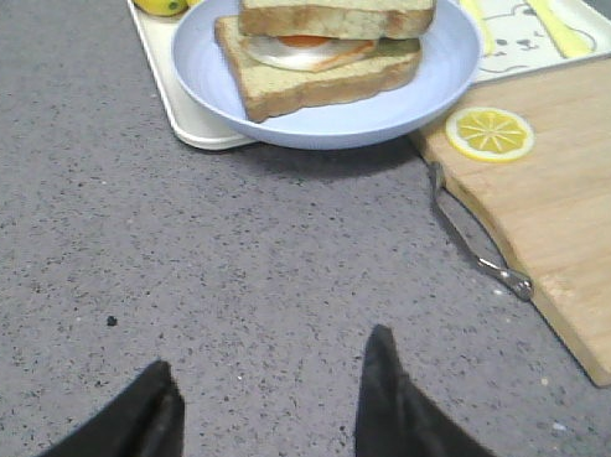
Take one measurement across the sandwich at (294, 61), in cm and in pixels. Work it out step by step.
Real size ≈ 13.9 cm
Edge pixels: (227, 61), (419, 61)
Size in pixels = 419 − 227 = 192 px
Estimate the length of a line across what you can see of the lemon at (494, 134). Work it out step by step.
Real size ≈ 6.0 cm
Edge pixels: (446, 134), (533, 134)
Size in pixels = 533 − 446 = 87 px
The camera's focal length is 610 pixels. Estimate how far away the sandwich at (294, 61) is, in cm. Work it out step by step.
Distance from the camera = focal length × real size / size in pixels = 610 × 13.9 / 192 = 44.2 cm
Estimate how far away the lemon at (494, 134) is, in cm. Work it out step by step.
Distance from the camera = focal length × real size / size in pixels = 610 × 6.0 / 87 = 42.1 cm
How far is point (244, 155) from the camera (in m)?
0.433
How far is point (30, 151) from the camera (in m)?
0.441
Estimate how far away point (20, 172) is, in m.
0.426
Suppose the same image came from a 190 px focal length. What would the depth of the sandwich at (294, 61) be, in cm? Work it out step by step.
Distance from the camera = focal length × real size / size in pixels = 190 × 13.9 / 192 = 13.8 cm
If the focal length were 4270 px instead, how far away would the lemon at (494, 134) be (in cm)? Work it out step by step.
Distance from the camera = focal length × real size / size in pixels = 4270 × 6.0 / 87 = 294.5 cm
